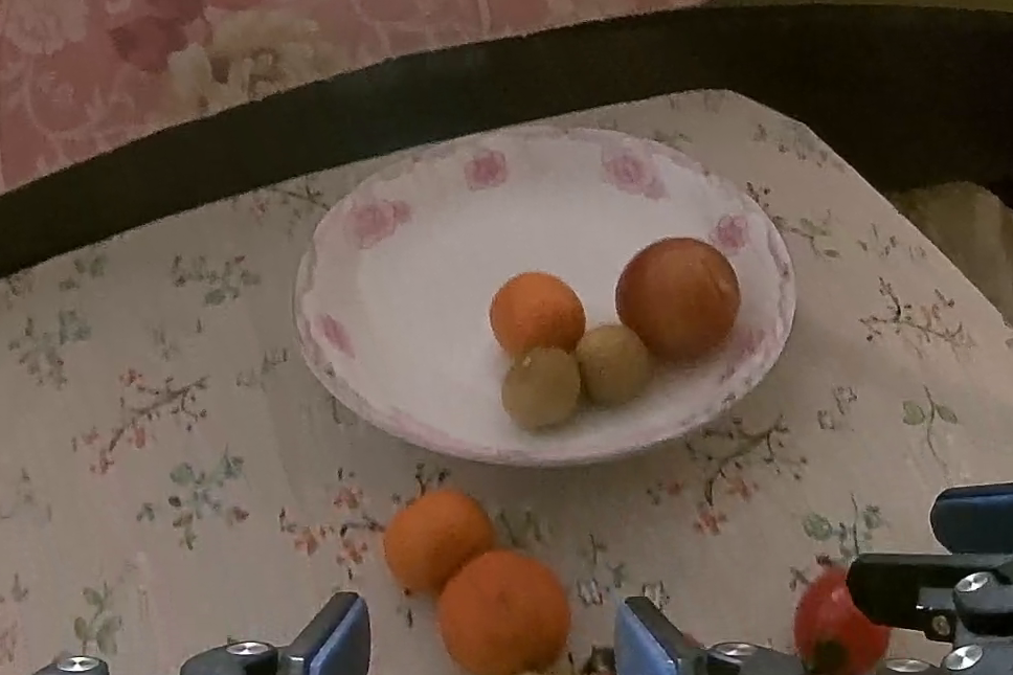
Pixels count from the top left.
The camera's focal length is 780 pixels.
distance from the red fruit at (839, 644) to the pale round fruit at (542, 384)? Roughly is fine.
Roughly 12 centimetres.
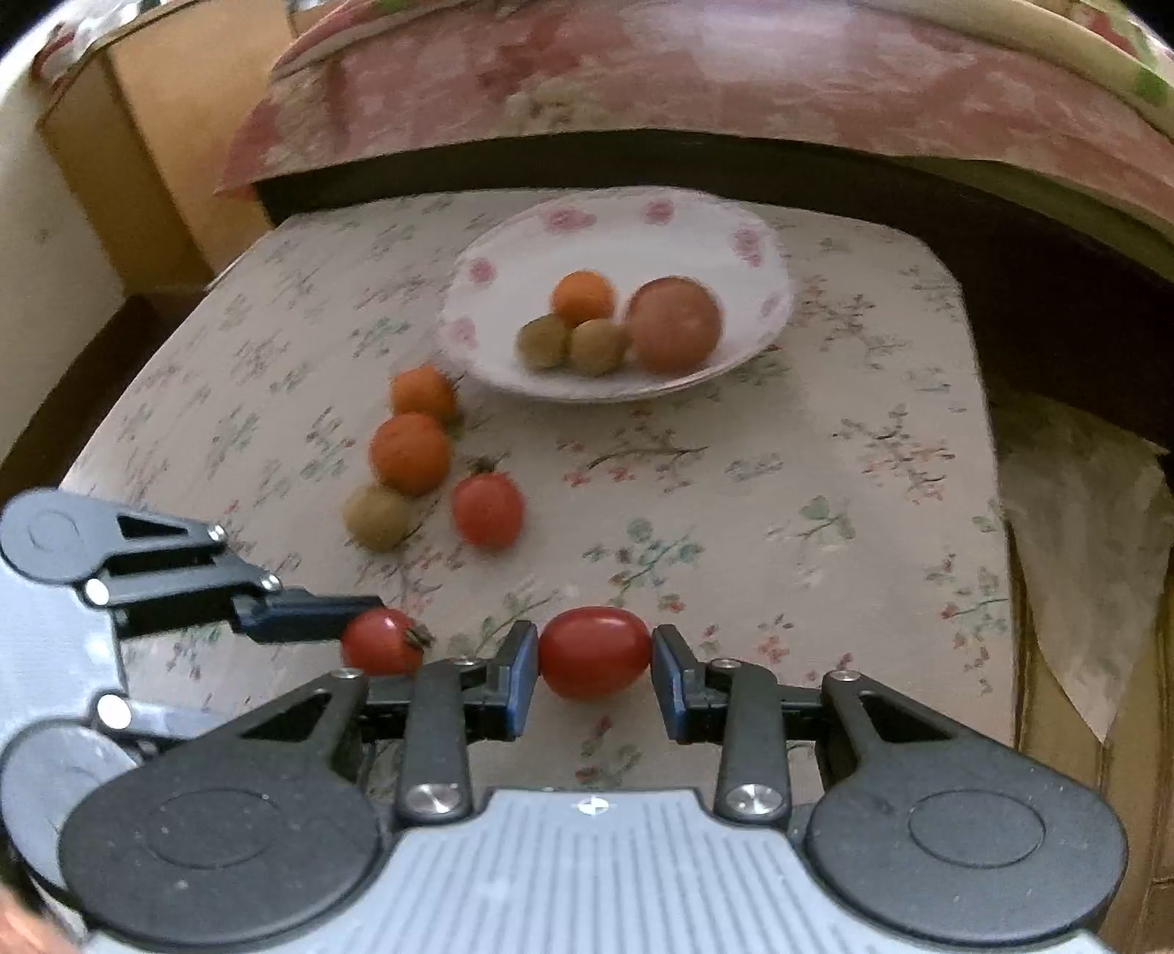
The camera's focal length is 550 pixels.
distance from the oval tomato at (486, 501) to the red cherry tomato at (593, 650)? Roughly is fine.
Roughly 9 centimetres.
